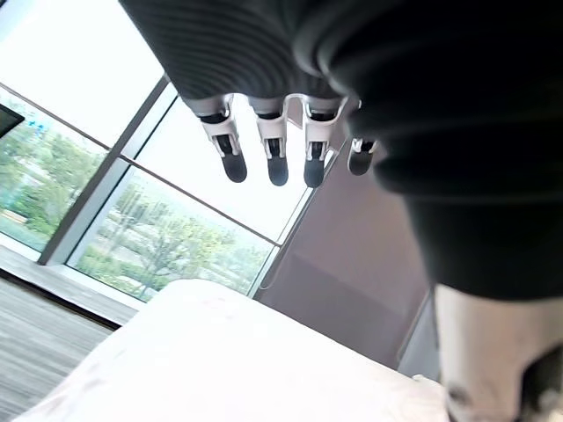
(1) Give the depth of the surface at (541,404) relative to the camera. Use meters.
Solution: approximately 0.065 meters
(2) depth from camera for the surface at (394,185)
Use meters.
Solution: approximately 0.064 meters
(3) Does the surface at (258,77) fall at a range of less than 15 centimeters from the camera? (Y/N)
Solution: Y
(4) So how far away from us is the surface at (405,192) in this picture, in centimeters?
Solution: approximately 6.2 centimeters
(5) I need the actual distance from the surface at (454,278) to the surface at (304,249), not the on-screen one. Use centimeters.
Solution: approximately 176.5 centimeters
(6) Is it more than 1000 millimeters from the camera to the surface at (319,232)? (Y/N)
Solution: Y
